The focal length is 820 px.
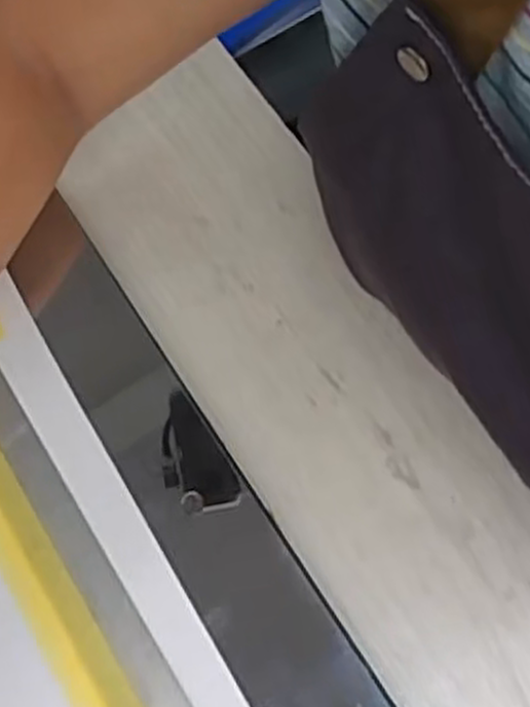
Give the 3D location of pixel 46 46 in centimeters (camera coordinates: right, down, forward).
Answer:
(-7.9, -11.1, 27.6)

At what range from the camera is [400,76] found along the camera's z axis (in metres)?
0.248

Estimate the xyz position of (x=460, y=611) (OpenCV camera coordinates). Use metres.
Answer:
(0.076, 0.100, 0.368)

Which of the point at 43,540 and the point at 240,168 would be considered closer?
the point at 43,540

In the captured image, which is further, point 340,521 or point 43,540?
point 340,521

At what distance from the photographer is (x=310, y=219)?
0.392m

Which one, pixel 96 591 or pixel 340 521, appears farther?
pixel 340 521

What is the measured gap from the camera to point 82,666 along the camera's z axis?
33.2 centimetres

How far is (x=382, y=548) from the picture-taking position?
0.370 meters

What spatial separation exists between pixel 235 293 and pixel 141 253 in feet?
0.158

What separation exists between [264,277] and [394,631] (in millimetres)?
154

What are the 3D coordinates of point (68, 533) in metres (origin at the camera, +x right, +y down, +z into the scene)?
(-0.081, 0.071, 0.341)

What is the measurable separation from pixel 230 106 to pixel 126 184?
64 millimetres

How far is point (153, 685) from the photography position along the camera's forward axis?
33.8cm

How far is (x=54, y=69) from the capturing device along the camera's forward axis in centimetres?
28.5

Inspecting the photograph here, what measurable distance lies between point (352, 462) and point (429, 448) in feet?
0.114

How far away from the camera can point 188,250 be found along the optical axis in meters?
0.381

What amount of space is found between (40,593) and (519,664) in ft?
0.628

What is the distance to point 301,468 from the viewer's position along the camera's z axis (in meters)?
0.376

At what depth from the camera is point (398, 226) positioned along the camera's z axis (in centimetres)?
28.6

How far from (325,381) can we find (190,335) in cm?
6.3
